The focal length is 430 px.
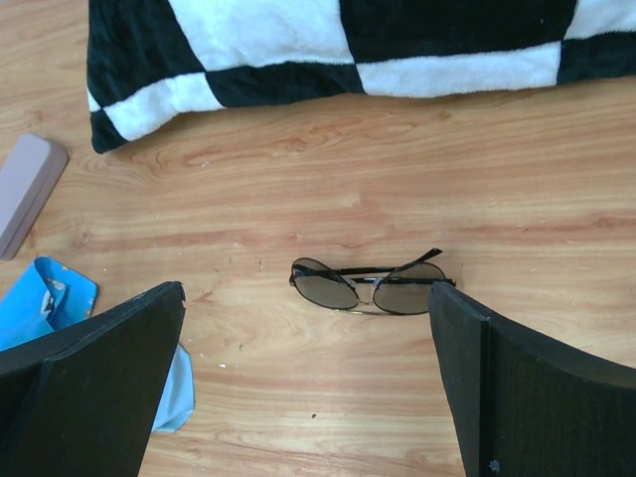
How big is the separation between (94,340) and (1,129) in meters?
0.70

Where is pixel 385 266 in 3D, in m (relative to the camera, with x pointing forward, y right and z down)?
(0.381, 0.060, 0.025)

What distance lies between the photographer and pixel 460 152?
14.96 inches

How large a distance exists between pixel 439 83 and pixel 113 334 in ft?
1.02

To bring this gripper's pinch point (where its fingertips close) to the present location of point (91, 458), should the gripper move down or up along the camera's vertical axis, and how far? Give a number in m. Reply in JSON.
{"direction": "down", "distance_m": 0.029}

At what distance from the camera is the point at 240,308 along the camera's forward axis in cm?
42.0

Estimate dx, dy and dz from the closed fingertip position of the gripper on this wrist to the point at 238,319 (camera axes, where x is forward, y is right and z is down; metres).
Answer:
(0.269, -0.073, 0.060)

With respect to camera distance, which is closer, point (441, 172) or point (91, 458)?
point (91, 458)

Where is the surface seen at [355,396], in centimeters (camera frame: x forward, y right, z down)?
(36.3, 3.2, 13.4)

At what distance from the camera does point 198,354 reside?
42.5 cm

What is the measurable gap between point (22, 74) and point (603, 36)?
74.1 cm

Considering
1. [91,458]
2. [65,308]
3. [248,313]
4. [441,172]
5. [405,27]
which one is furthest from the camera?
[65,308]

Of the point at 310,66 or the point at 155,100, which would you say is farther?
the point at 155,100

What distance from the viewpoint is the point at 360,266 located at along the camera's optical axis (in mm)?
388

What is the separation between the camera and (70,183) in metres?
0.55

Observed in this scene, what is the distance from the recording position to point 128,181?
0.51 meters

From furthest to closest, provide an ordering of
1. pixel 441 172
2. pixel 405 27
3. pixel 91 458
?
pixel 441 172
pixel 405 27
pixel 91 458

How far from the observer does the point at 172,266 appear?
460 mm

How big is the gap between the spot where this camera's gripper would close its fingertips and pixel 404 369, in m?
0.24

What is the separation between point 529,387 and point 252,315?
1.160 ft

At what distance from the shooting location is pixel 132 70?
40.3 centimetres

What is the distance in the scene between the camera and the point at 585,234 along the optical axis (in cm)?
33.0

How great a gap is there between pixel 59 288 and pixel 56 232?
7.6cm

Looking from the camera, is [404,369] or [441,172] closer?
[404,369]

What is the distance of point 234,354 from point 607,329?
31.4 cm

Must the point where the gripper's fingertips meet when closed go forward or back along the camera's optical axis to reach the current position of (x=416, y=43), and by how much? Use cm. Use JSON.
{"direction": "forward", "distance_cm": 15.9}

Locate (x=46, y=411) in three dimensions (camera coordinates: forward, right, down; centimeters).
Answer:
(7.7, -4.9, 3.1)
